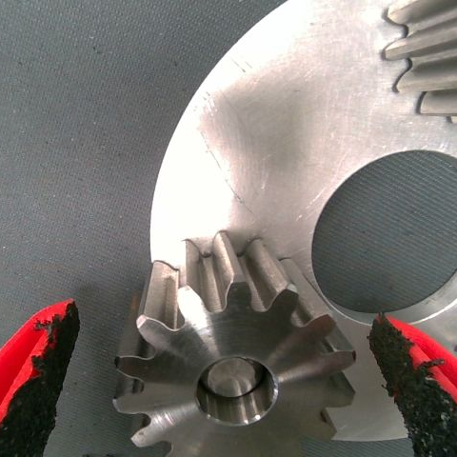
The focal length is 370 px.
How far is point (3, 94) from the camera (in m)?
0.095
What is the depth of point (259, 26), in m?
0.086
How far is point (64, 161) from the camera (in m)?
0.100
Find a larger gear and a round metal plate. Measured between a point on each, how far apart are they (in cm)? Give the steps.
Larger gear: at (238, 359), depth ≈ 8.1 cm
Round metal plate: at (297, 109), depth ≈ 9.1 cm
Offset in the image plane ≈ 6.0 cm
Depth offset = 9.1 − 8.1 = 1.0 cm
Total distance = √(offset in the image plane² + depth offset²) = √(6.0² + 1.0²) = 6.1 cm
